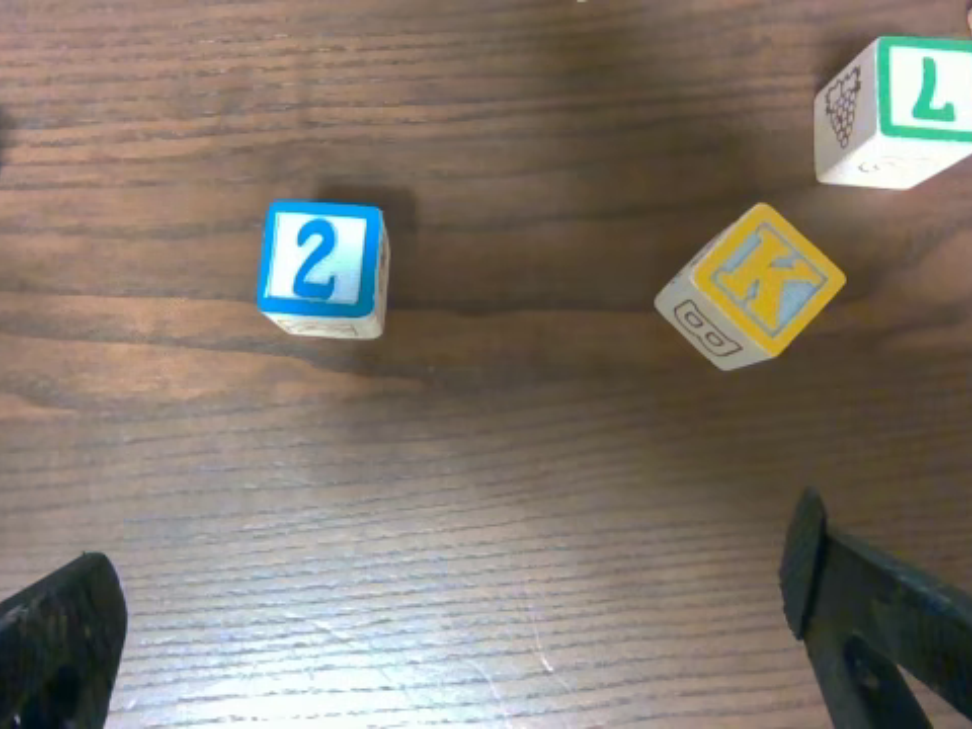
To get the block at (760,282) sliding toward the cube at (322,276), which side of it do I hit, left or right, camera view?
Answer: right
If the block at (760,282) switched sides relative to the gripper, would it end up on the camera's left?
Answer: yes
